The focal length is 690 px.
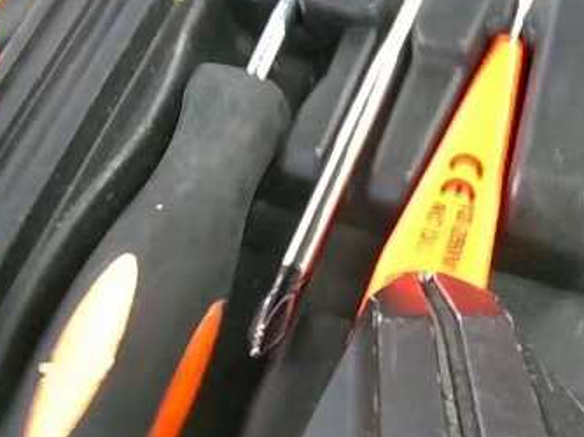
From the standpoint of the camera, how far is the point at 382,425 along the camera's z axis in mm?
68

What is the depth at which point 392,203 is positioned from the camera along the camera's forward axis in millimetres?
117

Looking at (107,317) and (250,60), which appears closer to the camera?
(107,317)

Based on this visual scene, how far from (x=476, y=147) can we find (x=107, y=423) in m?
0.071

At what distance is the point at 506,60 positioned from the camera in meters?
0.121

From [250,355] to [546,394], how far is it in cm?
4.7

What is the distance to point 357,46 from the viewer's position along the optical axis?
130mm

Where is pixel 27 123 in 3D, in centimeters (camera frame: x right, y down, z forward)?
(-4.4, -1.6, 12.3)

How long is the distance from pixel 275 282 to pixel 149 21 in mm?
54

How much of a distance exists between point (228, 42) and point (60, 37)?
0.100 ft

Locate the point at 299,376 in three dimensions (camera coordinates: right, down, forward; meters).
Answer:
(0.001, 0.024, 0.105)

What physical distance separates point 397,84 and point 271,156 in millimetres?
26

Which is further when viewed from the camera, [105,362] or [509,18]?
[509,18]

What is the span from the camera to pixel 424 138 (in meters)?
0.119

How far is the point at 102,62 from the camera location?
12.6 cm

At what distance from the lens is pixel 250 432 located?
10.4cm

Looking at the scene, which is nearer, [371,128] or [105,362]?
[105,362]

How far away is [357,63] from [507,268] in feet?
0.152

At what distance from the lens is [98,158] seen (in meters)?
0.123

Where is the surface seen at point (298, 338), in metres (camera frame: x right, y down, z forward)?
(0.001, 0.019, 0.110)

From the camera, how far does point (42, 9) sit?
0.132 meters
